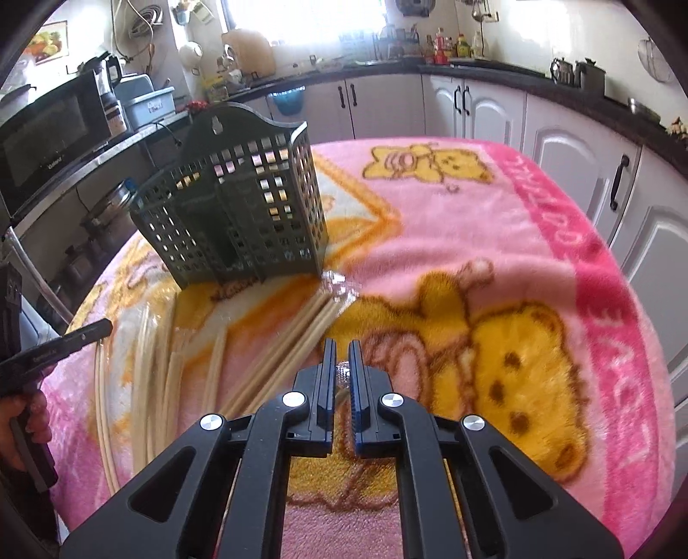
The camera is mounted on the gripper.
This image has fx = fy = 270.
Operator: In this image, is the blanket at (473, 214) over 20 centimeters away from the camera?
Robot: Yep.
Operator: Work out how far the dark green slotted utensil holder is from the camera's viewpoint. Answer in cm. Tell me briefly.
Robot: About 18.9 centimeters.
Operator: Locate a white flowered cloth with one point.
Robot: The camera can't see the white flowered cloth from here.
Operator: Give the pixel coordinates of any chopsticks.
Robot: (300, 339)
